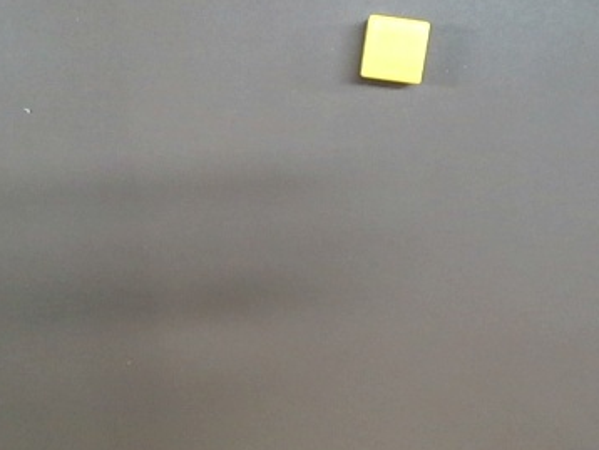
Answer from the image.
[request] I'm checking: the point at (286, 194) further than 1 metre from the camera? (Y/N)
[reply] N
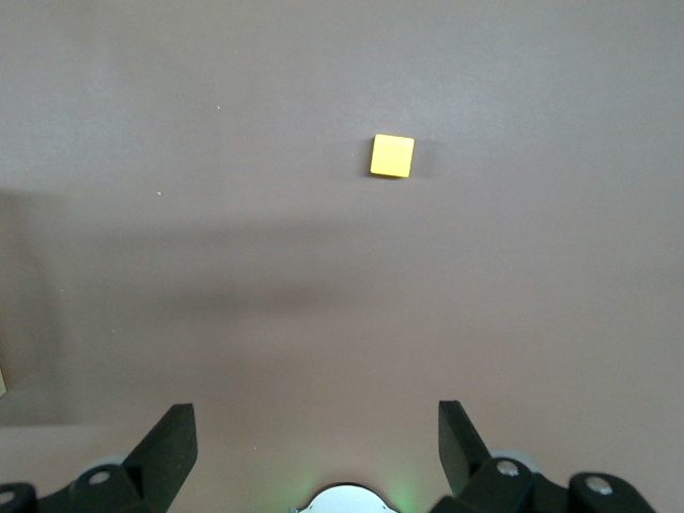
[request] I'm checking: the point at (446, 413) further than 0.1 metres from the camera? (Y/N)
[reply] Y
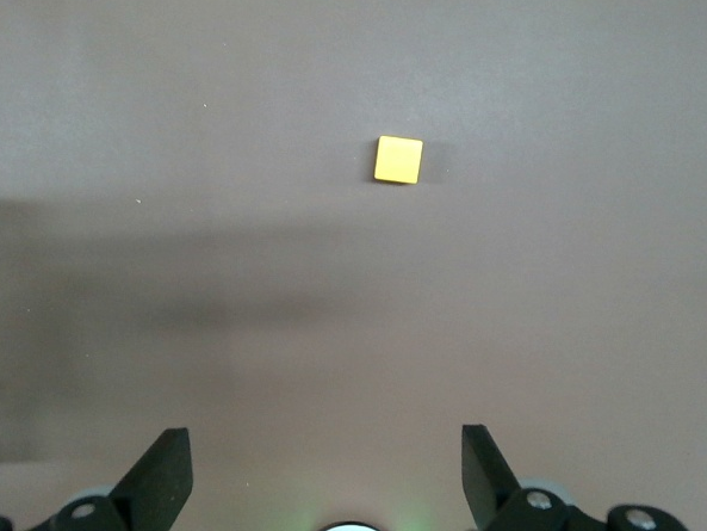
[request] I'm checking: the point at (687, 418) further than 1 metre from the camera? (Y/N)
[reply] N
